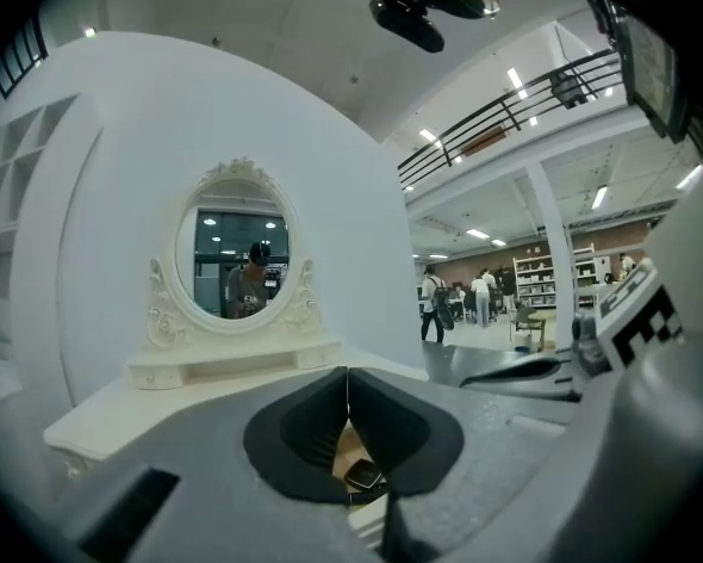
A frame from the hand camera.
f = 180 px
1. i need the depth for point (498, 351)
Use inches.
85.4in from the camera.
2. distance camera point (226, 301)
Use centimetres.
That's 59.4cm.
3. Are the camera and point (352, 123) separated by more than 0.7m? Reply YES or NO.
YES.
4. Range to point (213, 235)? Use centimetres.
I'd estimate 58.9cm.
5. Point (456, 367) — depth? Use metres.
I'd say 1.957m.
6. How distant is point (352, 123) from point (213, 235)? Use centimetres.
Estimated: 119.5cm.
